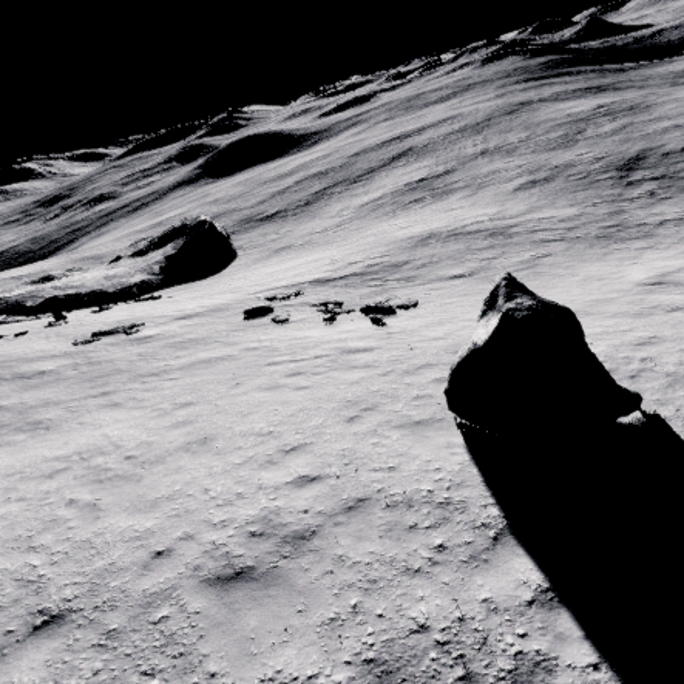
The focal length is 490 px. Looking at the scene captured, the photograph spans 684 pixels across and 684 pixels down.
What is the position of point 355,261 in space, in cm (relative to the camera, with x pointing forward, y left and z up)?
(2967, -87, 496)

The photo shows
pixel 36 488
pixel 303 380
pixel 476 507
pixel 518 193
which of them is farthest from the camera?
pixel 518 193

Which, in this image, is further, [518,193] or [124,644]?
[518,193]

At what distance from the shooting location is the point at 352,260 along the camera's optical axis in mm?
30263

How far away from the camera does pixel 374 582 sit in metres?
6.31

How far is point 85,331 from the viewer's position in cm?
2326

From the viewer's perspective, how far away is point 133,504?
28.6 ft

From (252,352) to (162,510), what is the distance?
752 centimetres

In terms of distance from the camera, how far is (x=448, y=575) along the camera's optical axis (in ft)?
20.3

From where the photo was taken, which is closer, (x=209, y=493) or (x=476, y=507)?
(x=476, y=507)

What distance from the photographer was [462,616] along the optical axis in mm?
5672

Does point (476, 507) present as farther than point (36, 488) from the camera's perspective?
No

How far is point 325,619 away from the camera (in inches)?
236

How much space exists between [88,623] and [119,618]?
1.27ft

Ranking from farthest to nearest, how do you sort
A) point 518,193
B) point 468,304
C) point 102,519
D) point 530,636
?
point 518,193 → point 468,304 → point 102,519 → point 530,636

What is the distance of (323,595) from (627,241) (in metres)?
23.4

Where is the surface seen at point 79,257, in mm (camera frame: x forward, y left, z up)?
(77520, 40243, 13390)

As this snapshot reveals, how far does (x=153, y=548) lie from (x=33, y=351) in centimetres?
1642

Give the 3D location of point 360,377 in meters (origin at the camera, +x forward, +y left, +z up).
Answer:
(12.06, -0.47, -0.81)

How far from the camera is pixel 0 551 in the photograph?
8.23 m

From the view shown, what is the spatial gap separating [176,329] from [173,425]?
10.3 metres

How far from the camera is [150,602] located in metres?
6.70

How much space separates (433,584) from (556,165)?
45419 mm
